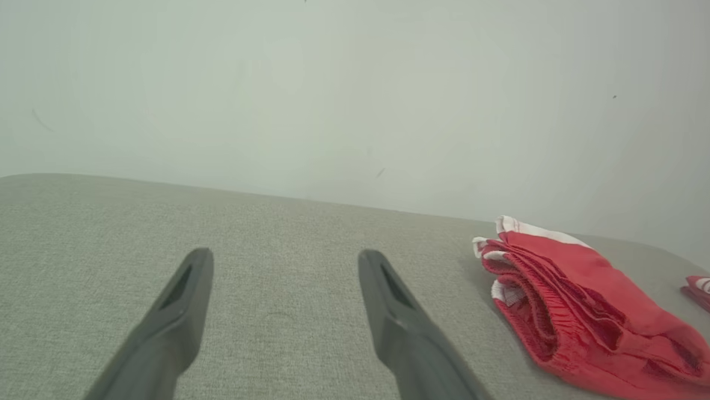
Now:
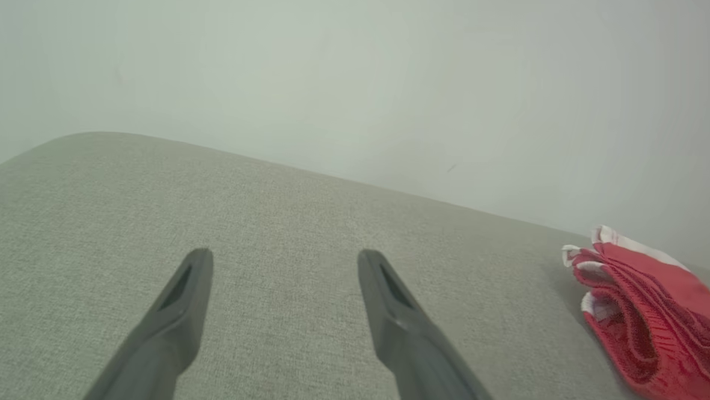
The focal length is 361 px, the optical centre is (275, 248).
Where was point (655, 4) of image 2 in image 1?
[534, 6]
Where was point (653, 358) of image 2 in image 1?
[554, 335]
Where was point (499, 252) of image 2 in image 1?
[417, 250]
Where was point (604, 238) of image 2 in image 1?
[506, 227]
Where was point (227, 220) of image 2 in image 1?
[146, 254]
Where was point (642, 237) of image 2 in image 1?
[555, 216]
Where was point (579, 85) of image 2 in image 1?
[478, 85]
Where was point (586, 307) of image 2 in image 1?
[495, 294]
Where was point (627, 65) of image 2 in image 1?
[517, 64]
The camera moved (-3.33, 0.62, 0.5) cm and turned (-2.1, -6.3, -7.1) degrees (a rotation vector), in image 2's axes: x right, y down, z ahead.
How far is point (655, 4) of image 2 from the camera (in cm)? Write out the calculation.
Match in image 1: (534, 6)
Lens distortion: too large to triangulate
Depth by eye ~ 47.1 cm
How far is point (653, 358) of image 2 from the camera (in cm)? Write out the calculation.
Match in image 1: (554, 335)
Lens distortion: too large to triangulate
Depth by eye ~ 23.1 cm
